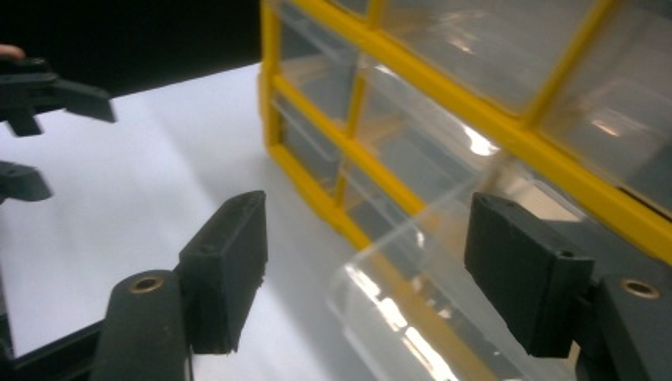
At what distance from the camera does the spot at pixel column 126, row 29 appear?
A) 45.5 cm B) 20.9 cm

A) 45.5 cm

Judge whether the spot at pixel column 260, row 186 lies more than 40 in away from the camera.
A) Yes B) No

B) No

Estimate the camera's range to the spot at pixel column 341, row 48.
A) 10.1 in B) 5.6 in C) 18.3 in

A) 10.1 in

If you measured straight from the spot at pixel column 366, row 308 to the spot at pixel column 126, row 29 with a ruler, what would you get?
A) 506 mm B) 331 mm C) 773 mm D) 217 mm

A) 506 mm

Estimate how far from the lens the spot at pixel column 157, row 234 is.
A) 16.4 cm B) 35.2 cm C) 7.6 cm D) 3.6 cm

B) 35.2 cm

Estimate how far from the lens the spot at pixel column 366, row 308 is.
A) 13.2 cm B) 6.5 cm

A) 13.2 cm

